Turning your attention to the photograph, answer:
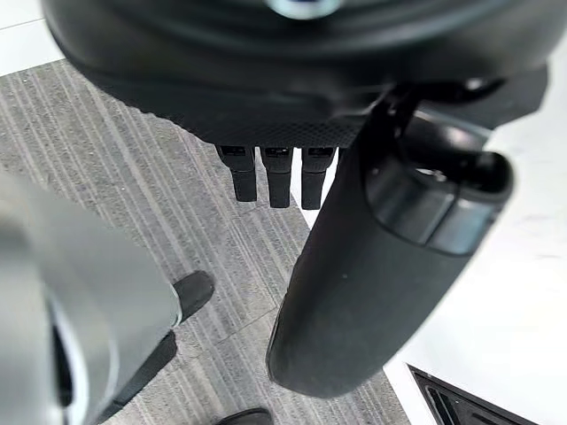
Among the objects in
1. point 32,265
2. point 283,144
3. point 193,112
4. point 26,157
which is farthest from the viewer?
point 26,157

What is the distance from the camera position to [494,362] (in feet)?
1.022

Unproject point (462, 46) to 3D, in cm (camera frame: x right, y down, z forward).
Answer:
(2.6, -2.8, 4.1)

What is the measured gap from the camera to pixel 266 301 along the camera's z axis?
1.889 ft

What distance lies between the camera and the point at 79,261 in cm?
13.8

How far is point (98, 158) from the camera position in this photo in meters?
0.522

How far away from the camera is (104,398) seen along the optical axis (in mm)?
148

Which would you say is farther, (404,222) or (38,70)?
(38,70)

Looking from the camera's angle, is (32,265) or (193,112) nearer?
(193,112)

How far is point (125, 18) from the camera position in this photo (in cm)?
4.1

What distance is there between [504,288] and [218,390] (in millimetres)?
525

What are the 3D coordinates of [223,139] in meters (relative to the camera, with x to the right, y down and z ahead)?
(-0.024, -0.028, 0.086)

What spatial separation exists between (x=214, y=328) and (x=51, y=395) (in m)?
0.443

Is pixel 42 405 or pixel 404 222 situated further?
pixel 42 405

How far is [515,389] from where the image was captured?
0.303m

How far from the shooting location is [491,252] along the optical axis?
253mm

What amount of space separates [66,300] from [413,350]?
50.2 centimetres

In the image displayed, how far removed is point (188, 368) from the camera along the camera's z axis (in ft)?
1.702

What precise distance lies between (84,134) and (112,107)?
7.8cm

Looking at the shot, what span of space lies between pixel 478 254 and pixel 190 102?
11.70 inches

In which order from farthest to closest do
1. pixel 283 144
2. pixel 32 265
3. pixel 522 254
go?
pixel 522 254, pixel 32 265, pixel 283 144

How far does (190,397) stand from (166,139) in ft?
1.734

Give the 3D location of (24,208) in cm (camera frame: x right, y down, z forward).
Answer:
(-13.1, -0.8, 12.4)
